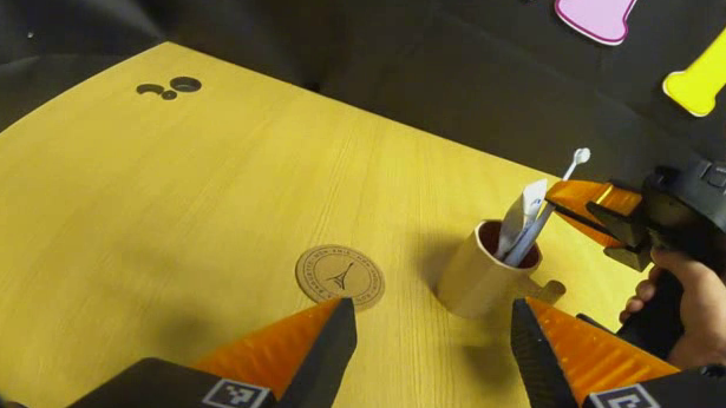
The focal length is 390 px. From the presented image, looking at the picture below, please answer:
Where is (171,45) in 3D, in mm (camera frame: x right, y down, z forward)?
(-414, -337, 645)

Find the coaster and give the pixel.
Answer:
[339,276]

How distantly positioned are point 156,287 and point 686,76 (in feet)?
2.796

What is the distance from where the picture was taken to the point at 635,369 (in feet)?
0.277

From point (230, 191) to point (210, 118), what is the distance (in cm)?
17.0

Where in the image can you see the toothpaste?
[521, 215]

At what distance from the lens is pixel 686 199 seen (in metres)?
0.170

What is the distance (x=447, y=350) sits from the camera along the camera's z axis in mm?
336

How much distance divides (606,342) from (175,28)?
803mm

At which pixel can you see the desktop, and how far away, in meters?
(159, 212), 0.358 meters

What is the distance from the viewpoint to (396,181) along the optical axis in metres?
0.546

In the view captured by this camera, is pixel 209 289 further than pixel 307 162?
No

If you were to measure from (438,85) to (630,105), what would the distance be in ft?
1.242

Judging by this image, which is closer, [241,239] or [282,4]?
[241,239]

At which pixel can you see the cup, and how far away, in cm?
(488,274), 32.5 cm

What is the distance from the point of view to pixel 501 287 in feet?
1.090

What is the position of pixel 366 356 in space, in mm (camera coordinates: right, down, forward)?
(-3, 154, 312)

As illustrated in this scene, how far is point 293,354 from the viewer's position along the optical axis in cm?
11.9

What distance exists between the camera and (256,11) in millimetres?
555

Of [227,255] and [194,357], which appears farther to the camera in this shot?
[227,255]

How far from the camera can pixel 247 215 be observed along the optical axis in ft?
1.319
